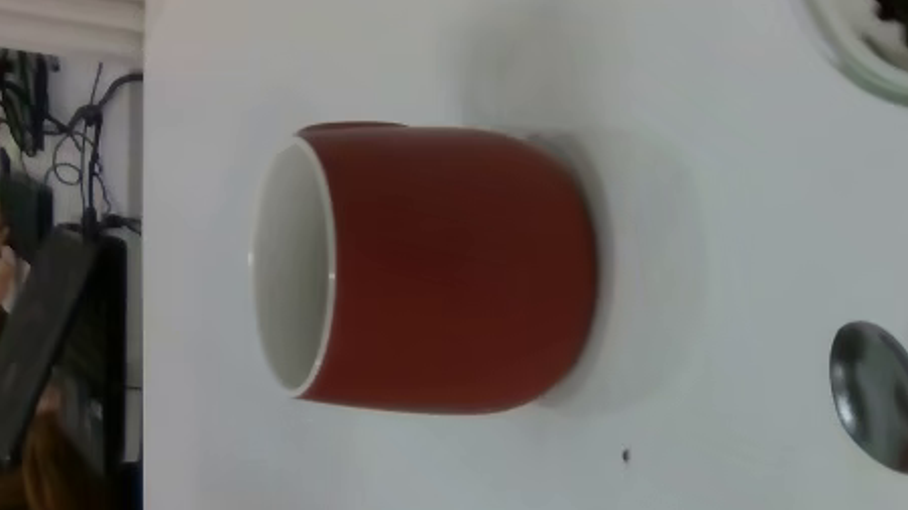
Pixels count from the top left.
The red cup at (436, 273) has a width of four inches.
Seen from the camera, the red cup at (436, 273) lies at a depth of fourteen inches.
